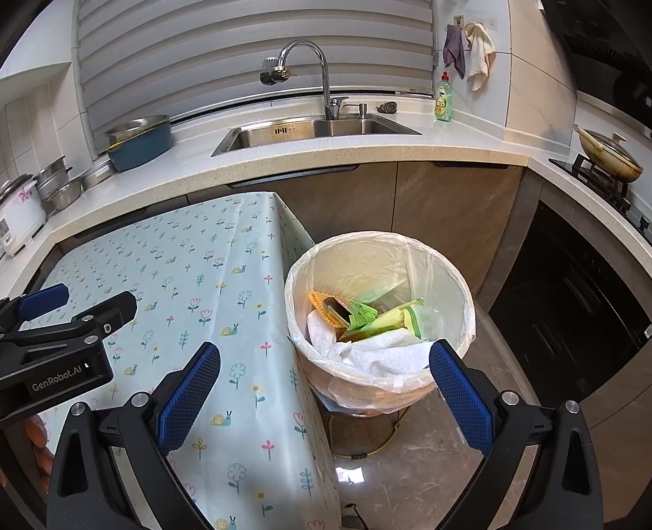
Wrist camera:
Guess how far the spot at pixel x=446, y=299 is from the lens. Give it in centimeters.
around 35.6 cm
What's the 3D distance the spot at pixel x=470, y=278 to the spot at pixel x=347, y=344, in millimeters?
around 843 mm
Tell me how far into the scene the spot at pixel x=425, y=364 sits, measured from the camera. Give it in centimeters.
around 32.8 cm
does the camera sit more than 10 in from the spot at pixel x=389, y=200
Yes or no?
yes
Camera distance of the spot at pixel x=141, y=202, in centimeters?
around 48.1 cm
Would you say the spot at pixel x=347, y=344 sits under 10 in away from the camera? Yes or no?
no
